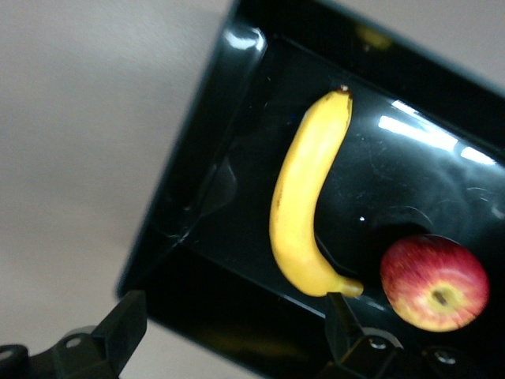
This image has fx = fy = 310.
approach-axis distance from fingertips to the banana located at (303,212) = 90 mm.
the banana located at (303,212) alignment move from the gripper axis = 50 mm right; 38 mm up.
